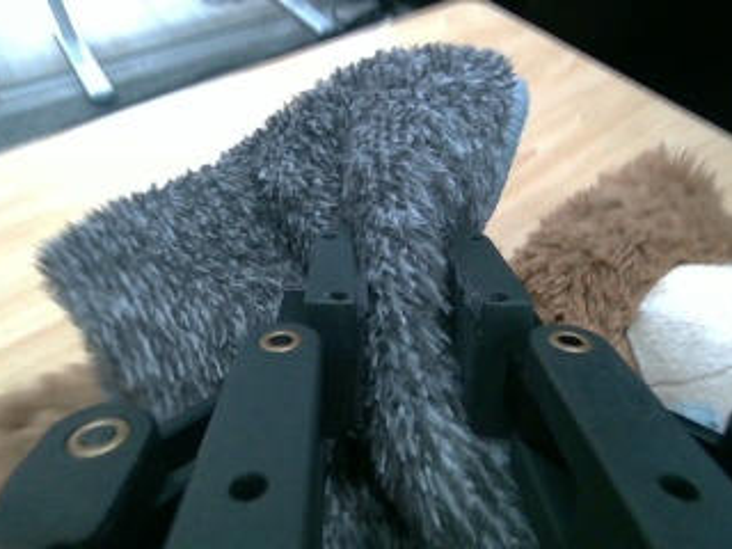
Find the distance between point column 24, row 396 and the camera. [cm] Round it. 24
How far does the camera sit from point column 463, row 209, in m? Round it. 0.11
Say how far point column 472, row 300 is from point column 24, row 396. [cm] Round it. 25
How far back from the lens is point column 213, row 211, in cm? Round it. 13
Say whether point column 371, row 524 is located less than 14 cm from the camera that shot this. yes
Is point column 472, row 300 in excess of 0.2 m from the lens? no
